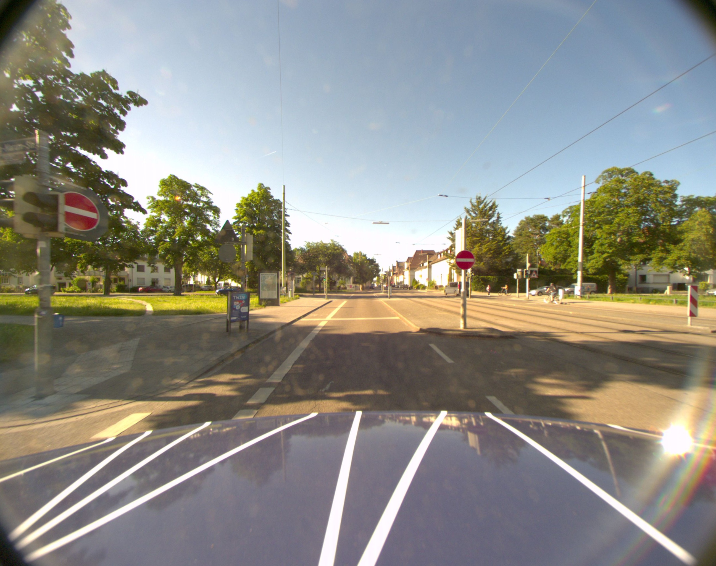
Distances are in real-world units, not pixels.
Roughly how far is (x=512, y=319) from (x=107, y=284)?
70.1 m

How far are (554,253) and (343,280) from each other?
42.4 meters

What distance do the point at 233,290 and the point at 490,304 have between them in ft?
121

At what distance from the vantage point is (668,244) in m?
22.7

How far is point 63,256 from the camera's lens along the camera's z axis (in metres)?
33.8

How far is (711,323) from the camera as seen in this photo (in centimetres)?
1101

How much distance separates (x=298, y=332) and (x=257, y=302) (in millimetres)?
10000

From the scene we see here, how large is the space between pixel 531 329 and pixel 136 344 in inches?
479

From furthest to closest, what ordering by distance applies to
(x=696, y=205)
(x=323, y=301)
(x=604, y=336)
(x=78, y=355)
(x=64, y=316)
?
(x=696, y=205) > (x=323, y=301) > (x=64, y=316) > (x=604, y=336) > (x=78, y=355)

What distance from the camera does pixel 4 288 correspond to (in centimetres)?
5098

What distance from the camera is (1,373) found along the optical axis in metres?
4.83

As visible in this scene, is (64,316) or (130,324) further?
(64,316)

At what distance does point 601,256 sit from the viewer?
2444 cm

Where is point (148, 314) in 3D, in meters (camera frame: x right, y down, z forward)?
(-10.90, 1.50, 12.99)

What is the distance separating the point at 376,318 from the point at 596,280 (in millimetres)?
47542

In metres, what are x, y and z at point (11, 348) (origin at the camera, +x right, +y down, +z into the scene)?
(-7.94, 1.44, 5.73)

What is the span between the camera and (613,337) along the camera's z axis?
289 inches

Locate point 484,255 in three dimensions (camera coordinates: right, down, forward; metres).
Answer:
(21.67, -5.25, 43.65)

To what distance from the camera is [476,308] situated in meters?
16.4

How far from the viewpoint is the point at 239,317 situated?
7.53 meters

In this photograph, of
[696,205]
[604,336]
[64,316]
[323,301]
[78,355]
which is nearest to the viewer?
[78,355]

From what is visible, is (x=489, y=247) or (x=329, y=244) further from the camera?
(x=329, y=244)
